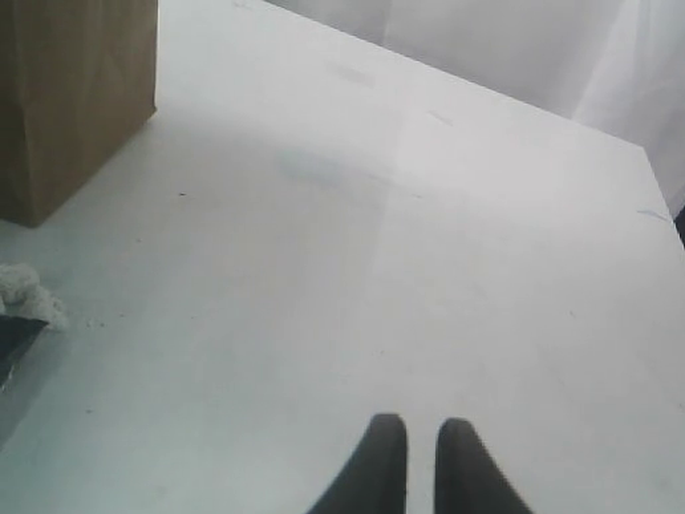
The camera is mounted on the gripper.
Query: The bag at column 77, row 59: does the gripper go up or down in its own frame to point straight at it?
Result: up
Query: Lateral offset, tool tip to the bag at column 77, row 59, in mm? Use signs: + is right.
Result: -166
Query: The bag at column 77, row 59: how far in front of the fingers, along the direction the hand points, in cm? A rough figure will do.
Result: 24
